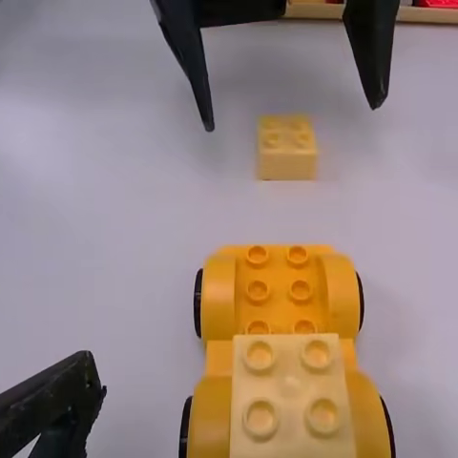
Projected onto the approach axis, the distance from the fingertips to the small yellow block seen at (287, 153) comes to 13 centimeters.
